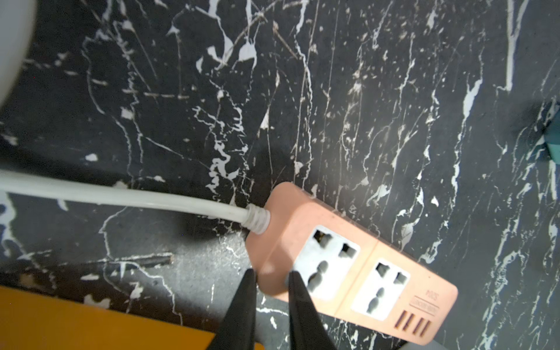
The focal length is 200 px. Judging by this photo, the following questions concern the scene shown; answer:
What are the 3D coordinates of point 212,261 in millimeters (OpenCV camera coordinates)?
(-37, 50, 117)

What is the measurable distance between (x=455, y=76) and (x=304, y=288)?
174mm

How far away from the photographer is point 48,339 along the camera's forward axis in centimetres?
8.2

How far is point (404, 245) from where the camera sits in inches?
6.50

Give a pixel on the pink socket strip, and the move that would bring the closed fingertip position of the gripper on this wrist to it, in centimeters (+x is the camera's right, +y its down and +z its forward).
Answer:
(348, 266), offset (3.9, -0.5, 0.6)

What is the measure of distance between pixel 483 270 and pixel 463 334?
0.080 metres

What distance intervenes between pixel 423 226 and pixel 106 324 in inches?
8.80

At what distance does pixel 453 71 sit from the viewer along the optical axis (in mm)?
141

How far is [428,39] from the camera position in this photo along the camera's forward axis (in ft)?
0.422

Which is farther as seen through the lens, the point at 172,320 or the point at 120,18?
the point at 172,320

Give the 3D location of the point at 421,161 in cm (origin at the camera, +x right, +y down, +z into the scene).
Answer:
(11.3, -0.7, 15.0)

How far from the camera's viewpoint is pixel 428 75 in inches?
5.31

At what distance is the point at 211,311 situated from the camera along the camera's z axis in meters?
0.124

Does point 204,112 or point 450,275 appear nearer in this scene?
point 204,112

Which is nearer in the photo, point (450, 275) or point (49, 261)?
point (49, 261)

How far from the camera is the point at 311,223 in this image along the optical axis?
0.090 m

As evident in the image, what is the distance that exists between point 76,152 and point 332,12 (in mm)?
142

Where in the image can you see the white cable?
(121, 197)

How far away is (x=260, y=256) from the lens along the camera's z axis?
3.72 inches
